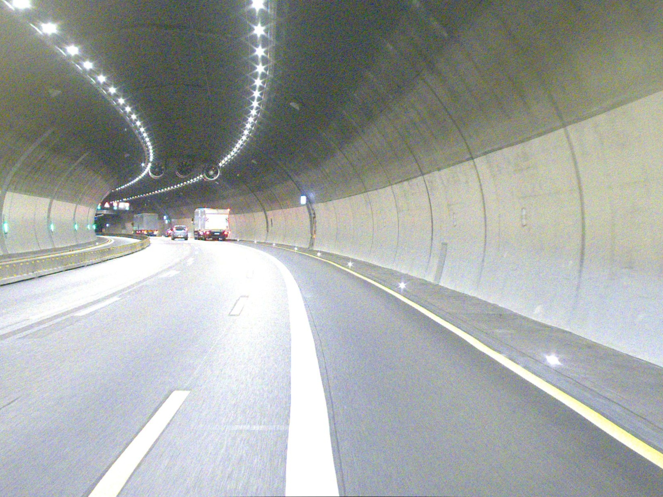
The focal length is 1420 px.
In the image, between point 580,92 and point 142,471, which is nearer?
point 142,471

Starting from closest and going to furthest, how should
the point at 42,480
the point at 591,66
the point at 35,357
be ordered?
the point at 42,480 → the point at 35,357 → the point at 591,66

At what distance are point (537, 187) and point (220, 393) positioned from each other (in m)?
13.2

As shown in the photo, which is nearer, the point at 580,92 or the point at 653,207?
the point at 653,207

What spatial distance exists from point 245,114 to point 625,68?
63.8 meters

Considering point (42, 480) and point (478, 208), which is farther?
point (478, 208)

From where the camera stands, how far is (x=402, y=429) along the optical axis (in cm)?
1086

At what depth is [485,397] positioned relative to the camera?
13.2 metres

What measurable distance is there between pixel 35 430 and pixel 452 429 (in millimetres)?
3188

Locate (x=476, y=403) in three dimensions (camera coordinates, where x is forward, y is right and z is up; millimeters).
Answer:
(12799, 1307, -1386)

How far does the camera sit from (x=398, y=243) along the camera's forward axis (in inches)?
2175

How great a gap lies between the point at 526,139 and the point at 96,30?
24.2 metres

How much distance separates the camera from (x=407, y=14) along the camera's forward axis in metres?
27.2

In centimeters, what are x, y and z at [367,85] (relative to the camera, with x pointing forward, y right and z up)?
(4074, 103, 466)

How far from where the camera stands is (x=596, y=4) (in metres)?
16.3

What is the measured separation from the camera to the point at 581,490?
8.56 m

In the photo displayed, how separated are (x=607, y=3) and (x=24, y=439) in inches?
343

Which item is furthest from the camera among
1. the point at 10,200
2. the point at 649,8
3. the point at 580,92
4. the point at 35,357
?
the point at 10,200

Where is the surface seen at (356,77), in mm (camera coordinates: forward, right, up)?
(41618, 727, 4980)

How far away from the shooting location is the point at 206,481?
8.66 meters

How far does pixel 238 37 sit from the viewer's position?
48006 mm

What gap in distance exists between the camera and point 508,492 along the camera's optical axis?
8400 millimetres

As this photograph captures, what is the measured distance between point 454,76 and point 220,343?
1112 cm
